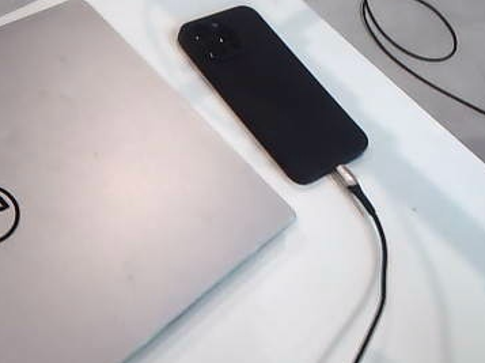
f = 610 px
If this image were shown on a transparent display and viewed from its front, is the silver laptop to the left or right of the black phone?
Left
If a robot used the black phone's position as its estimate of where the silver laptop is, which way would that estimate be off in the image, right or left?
Right
